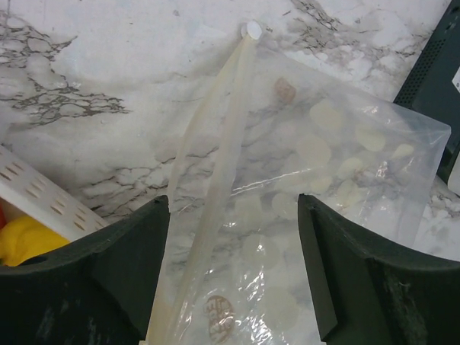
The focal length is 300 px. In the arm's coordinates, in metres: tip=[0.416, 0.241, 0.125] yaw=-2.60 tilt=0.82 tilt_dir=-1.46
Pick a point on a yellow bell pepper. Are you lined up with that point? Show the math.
Yellow bell pepper: pixel (26, 238)
Where the gripper would land if lowered vertically: (187, 172)
Offset right in the image ~ -0.099 m
Offset up in the image ~ -0.017 m
Image right, in the arm's axes = (cos(yaw), sin(yaw)) = (cos(-2.60), sin(-2.60)) = (-0.857, -0.516)
Image up, in the arm's axes = (-sin(yaw), cos(yaw)) = (0.516, -0.857)
Move = offset right * image right + offset up * image up = -0.099 * (-0.857, -0.516) + (-0.017) * (0.516, -0.857) = (0.076, 0.066) m
Goal = tip + move = (0.416, 0.241) + (0.076, 0.066) = (0.492, 0.307) m
Length of the move = sqrt(0.076**2 + 0.066**2) = 0.101 m
Lined up (within 0.02 m)? 0.101 >= 0.02, so no
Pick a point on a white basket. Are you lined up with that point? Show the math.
White basket: pixel (26, 189)
Where the gripper would land if lowered vertically: (187, 172)
Offset right in the image ~ -0.094 m
Offset up in the image ~ 0.010 m, ignoring height (the point only appears below the landing spot because of the viewpoint)
Image right, in the arm's axes = (cos(yaw), sin(yaw)) = (cos(-2.60), sin(-2.60)) = (-0.857, -0.516)
Image up, in the arm's axes = (-sin(yaw), cos(yaw)) = (0.516, -0.857)
Move = offset right * image right + offset up * image up = -0.094 * (-0.857, -0.516) + 0.010 * (0.516, -0.857) = (0.086, 0.040) m
Goal = tip + move = (0.416, 0.241) + (0.086, 0.040) = (0.502, 0.281) m
Length of the move = sqrt(0.086**2 + 0.040**2) = 0.095 m
Lined up (within 0.02 m)? 0.095 >= 0.02, so no
